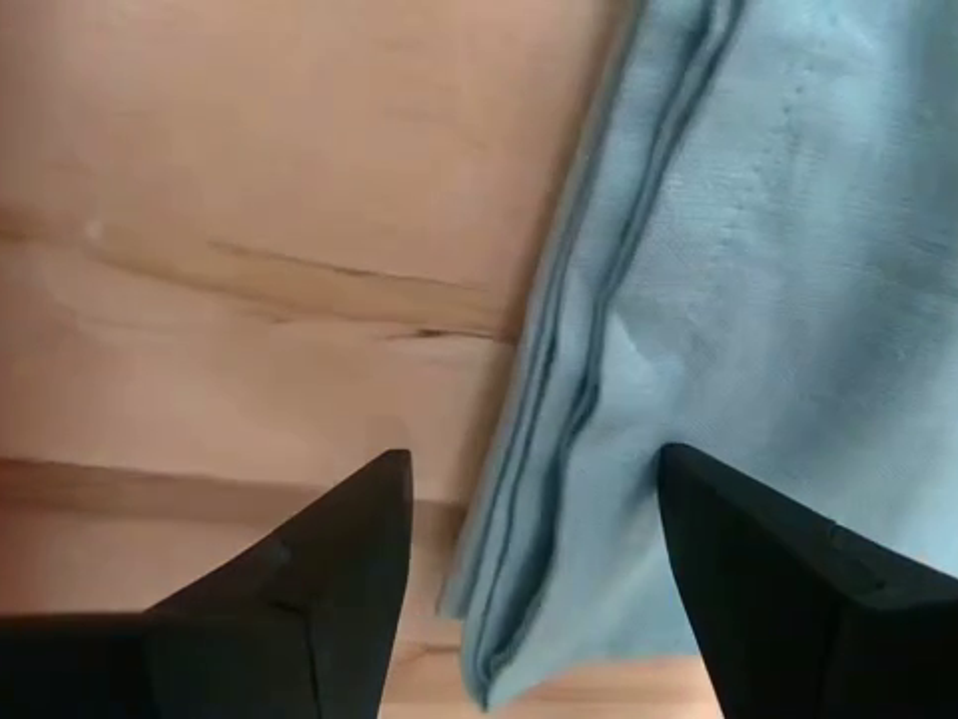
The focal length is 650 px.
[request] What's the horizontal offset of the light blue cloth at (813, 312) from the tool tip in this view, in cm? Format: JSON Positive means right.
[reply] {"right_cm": 4.4}
